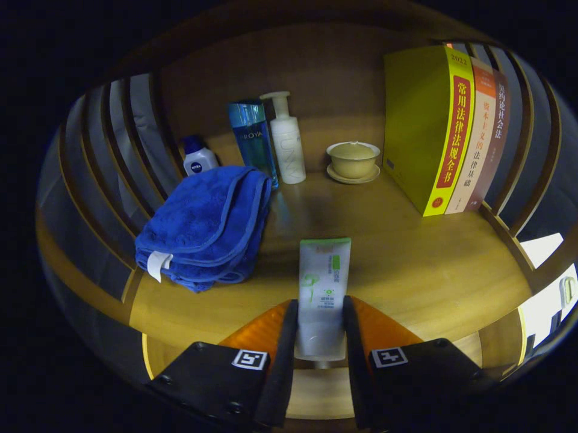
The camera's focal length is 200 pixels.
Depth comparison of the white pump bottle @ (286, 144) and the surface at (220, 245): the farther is the white pump bottle @ (286, 144).
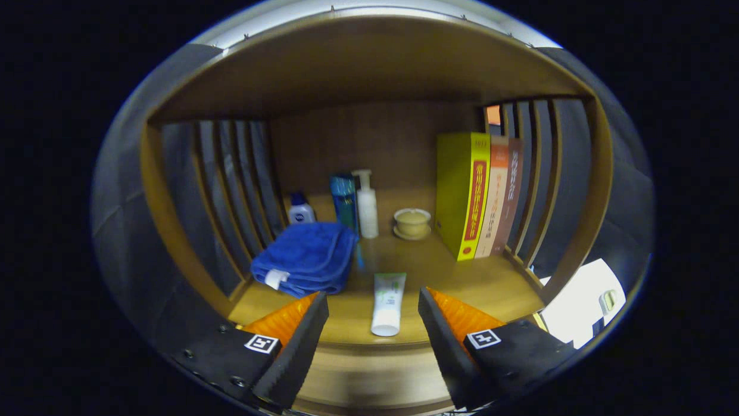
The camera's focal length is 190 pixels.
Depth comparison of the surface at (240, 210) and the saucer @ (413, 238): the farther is the saucer @ (413, 238).
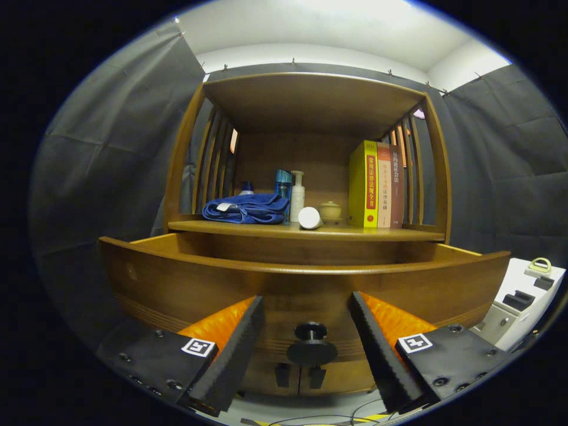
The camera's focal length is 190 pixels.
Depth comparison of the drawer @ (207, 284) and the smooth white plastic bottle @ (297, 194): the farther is the smooth white plastic bottle.
